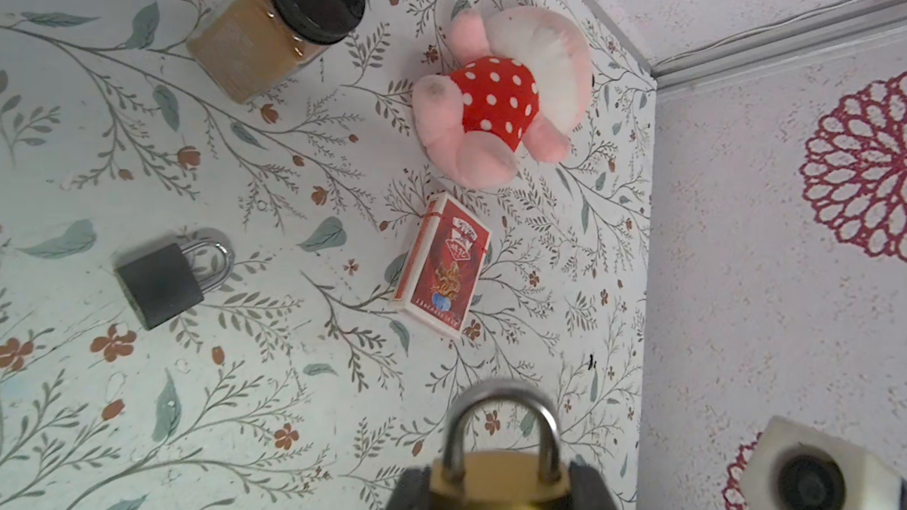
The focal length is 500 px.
Ignoring perspective, the bigger of the jar and the pink plush is the pink plush.
To place the red card box at pixel column 448, row 253 at the jar, the robot would have to move it horizontally to the left in the image.
In this photo, the way the brass padlock at pixel column 498, row 495 must go, left or right, to reach the black padlock at pixel column 166, row 290 is left.
Taking the pink plush as reference, the jar appears on the left side in the photo.
Pushing the pink plush to the black padlock at pixel column 166, row 290 moves it, in depth from the camera, closer
Along the image's vertical axis, the red card box at pixel column 448, row 253 is displaced from the pink plush in this direction: down.
versus the brass padlock at pixel column 498, row 495, the black padlock at pixel column 166, row 290 in camera depth: farther
the brass padlock at pixel column 498, row 495 is the destination; in depth from the camera, the red card box at pixel column 448, row 253 goes closer
